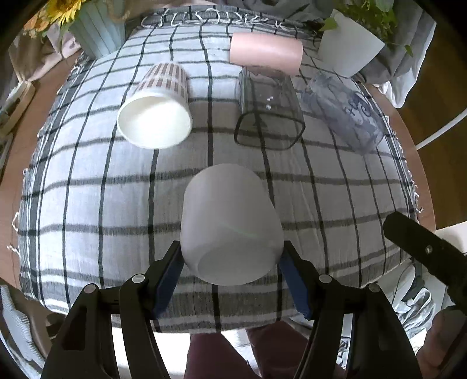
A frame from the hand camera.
1. Suppose we store range-from-camera for the white cup seen at [231, 234] and the paper cup seen at [154, 119]. Which gets the minimum of the two ranges, the white cup seen at [231, 234] or the paper cup seen at [154, 119]?
the white cup
2. If the two objects were slid sideways until they lined up along the camera's line of sight, which would block the other from view, the paper cup seen at [154, 119] or the white cup seen at [231, 234]?
the white cup
3. Trimming a strip off just one side edge, which side, right or left, would you crop to cut out the paper cup seen at [154, 119] but keep the white cup seen at [231, 234]?
left
4. To hide the paper cup seen at [154, 119], which half of the photo should you cover, the left or right?
left
